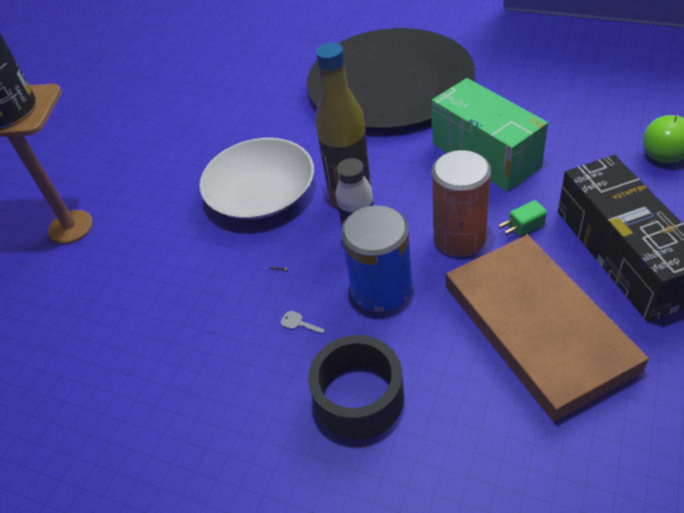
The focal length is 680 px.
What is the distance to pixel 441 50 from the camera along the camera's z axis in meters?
1.116

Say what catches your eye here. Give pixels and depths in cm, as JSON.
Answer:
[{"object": "can", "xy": [461, 202], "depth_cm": 76.7}, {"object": "bowl", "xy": [257, 177], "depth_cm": 97.8}, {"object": "box", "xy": [490, 131], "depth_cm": 87.2}]

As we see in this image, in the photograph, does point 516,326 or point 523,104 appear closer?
point 516,326

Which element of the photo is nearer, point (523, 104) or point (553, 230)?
point (553, 230)

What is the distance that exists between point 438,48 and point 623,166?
42.6 cm

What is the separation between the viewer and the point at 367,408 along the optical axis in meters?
0.669

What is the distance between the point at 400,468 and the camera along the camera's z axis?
676 millimetres

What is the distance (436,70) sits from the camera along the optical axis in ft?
3.603

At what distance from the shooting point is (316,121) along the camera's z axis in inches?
32.44

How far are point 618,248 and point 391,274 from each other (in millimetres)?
255

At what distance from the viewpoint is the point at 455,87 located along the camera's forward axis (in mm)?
941

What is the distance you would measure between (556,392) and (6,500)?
0.572 m

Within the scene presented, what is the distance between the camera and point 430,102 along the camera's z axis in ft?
3.419

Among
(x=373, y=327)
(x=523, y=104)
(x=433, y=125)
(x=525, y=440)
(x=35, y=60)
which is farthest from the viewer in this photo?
(x=35, y=60)

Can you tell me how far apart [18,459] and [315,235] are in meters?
0.431

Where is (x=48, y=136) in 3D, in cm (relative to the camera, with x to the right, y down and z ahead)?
(-47.9, -19.6, 111.0)

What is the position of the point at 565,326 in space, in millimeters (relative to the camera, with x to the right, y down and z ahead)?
(240, 75, 728)

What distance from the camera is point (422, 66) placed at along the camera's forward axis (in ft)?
3.639
